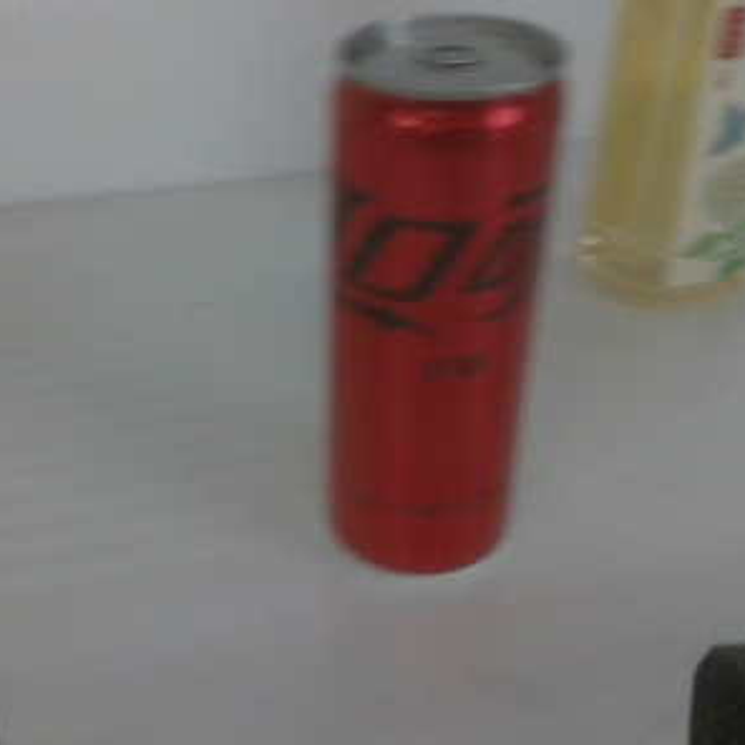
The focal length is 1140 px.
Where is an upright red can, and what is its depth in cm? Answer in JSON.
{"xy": [441, 290], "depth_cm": 27.2}
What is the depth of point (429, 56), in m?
0.27
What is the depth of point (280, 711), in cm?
29.5
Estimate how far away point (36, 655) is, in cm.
31.6
